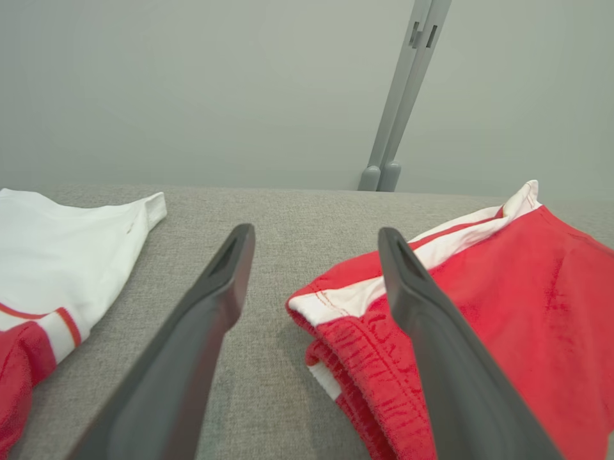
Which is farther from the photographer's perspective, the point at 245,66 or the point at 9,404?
the point at 245,66

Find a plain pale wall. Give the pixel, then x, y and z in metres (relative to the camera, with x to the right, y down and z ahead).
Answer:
(153,95), at (-0.223, -0.196, 0.443)

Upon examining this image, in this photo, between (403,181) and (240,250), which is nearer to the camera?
(240,250)

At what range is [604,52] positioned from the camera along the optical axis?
561mm

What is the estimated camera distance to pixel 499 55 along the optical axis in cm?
52.6

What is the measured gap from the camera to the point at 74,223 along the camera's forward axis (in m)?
0.21

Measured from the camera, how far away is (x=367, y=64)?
19.06 inches

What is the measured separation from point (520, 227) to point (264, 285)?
0.728ft

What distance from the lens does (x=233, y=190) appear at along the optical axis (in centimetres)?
29.2

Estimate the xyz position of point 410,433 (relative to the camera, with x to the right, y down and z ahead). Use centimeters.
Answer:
(3.3, 6.6, 10.1)

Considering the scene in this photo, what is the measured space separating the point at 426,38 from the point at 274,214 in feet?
1.40

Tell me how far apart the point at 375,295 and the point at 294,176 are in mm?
455

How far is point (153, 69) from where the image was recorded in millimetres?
420

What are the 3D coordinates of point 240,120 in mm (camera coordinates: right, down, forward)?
(-108, -177, 496)

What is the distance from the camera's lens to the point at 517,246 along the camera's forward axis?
0.24 meters

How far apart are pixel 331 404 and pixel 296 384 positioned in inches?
0.74

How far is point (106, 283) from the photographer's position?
0.17 meters

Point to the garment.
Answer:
[568, 307]

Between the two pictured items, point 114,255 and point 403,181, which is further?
point 403,181
